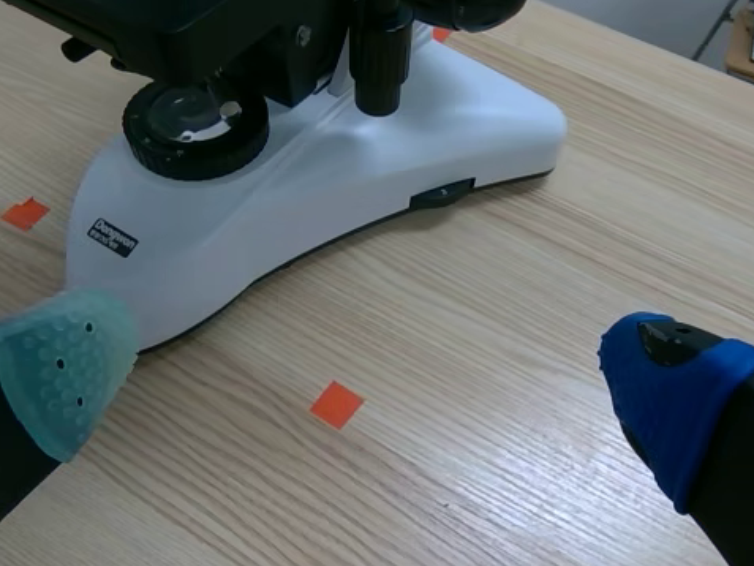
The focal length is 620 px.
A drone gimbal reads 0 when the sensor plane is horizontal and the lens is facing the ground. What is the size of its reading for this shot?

36 deg

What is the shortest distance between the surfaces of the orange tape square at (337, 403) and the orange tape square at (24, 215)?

20 cm

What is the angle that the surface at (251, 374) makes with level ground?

0 deg

